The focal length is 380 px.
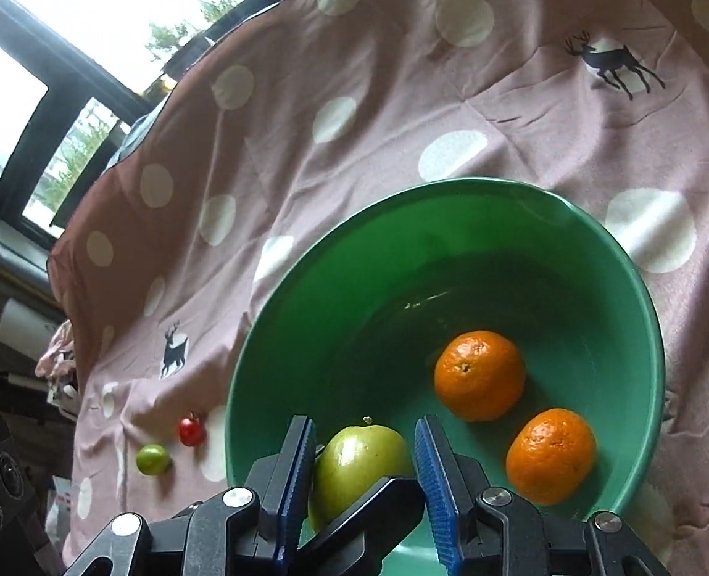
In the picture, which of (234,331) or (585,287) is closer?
(585,287)

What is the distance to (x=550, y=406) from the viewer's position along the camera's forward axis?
166 millimetres

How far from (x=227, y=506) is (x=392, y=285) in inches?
7.30

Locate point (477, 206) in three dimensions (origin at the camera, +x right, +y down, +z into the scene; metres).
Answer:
(0.063, -0.043, 0.185)

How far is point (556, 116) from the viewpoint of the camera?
10.75 inches

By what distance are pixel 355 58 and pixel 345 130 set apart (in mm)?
105

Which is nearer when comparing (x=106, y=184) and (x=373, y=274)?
(x=373, y=274)

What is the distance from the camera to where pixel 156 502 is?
32.0 centimetres

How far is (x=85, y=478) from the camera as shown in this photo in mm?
448

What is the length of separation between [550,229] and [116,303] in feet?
2.356

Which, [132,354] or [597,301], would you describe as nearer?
[597,301]

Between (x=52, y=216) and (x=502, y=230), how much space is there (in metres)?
1.625

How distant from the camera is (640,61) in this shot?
0.234 meters

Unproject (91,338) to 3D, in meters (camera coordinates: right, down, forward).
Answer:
(-0.552, 0.090, 0.652)

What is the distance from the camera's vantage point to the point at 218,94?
476 millimetres

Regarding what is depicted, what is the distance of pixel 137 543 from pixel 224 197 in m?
0.480

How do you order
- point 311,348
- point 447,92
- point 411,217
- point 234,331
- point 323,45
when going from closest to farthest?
point 411,217 < point 311,348 < point 234,331 < point 447,92 < point 323,45

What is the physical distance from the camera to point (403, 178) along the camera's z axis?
0.336 metres

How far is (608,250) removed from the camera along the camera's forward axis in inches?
4.69

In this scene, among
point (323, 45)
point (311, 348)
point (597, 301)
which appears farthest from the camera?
point (323, 45)

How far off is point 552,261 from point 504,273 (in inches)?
1.43

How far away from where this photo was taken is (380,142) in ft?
1.261

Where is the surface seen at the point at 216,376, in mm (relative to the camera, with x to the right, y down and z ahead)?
(-124, 77, 320)
